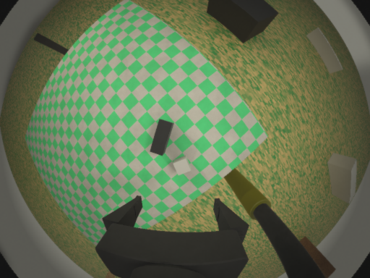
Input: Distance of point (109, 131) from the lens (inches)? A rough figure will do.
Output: about 15 in
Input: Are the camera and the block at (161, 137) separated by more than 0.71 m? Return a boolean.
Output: false
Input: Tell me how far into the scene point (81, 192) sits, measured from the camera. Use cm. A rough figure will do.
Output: about 40 cm
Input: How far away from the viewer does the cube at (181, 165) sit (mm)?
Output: about 343 mm
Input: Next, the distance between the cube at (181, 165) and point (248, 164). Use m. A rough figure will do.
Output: about 1.08 m
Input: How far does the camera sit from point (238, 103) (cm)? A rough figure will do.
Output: about 36 cm
